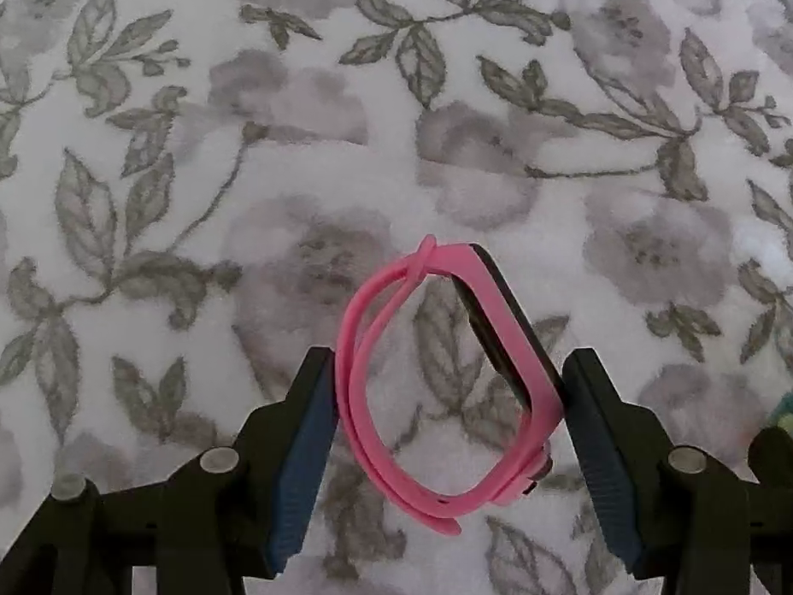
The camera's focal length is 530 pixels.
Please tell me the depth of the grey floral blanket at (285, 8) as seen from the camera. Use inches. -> 8.2 inches.
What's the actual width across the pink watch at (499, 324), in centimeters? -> 5.0 centimeters.
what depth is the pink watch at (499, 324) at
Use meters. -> 0.122 meters.
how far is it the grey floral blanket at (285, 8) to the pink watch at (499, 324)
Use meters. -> 0.170 meters.
